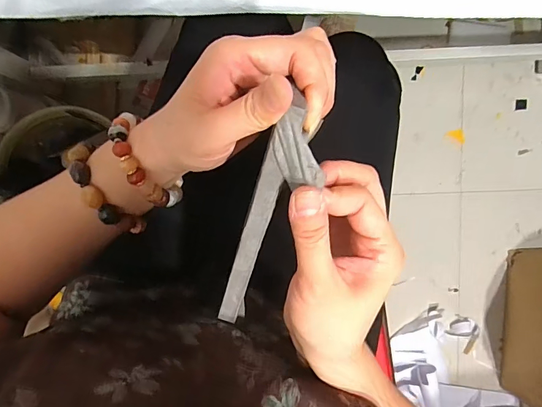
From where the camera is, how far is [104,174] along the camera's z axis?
0.884 ft

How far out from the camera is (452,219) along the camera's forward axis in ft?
3.700

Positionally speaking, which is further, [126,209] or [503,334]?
[503,334]

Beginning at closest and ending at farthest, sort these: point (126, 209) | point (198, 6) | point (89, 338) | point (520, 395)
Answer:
point (89, 338) < point (126, 209) < point (198, 6) < point (520, 395)

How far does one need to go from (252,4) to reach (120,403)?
12.18 inches

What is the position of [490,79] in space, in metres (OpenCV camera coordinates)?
(0.620, -0.350, 1.107)

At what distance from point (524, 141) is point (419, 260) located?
444mm

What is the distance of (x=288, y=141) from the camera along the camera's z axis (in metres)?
0.207

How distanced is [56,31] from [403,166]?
922 mm

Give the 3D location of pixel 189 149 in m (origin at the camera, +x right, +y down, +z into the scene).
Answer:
(-0.045, -0.030, 0.219)

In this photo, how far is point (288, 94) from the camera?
7.51 inches

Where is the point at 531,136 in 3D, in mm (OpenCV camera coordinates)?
(738, -189, 1113)

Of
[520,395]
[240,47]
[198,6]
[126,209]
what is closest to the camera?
[240,47]

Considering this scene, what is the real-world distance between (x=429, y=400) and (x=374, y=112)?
937 millimetres

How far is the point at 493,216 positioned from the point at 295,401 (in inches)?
42.59

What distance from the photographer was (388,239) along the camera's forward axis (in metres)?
0.230

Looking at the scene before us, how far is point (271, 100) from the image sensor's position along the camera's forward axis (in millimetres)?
193

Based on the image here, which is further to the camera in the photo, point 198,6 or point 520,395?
point 520,395

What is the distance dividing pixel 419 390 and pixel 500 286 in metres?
0.391

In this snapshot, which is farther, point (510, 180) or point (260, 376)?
point (510, 180)

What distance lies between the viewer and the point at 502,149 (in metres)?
1.108

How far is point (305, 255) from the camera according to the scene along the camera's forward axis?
222mm

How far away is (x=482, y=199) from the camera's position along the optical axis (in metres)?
1.119
